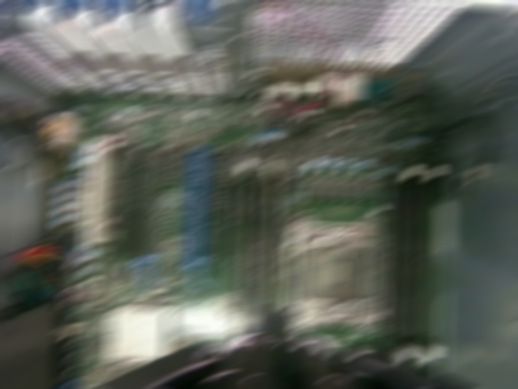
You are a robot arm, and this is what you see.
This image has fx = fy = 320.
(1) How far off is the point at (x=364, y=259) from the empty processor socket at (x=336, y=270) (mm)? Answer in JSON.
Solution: {"value_mm": 25}
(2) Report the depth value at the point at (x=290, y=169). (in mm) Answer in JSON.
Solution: {"value_mm": 272}
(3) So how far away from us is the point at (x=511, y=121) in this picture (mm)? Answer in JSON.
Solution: {"value_mm": 205}
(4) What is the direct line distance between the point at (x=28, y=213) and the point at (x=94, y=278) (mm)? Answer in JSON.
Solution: {"value_mm": 71}
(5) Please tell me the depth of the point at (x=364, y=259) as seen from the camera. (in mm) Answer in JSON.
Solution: {"value_mm": 269}
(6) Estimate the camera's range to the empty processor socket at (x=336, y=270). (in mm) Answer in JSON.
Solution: {"value_mm": 268}
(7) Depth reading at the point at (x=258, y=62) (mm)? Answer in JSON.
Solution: {"value_mm": 241}
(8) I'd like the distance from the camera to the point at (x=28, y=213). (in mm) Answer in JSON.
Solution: {"value_mm": 238}
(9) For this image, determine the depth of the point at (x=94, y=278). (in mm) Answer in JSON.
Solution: {"value_mm": 263}
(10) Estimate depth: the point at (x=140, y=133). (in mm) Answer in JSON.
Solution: {"value_mm": 269}
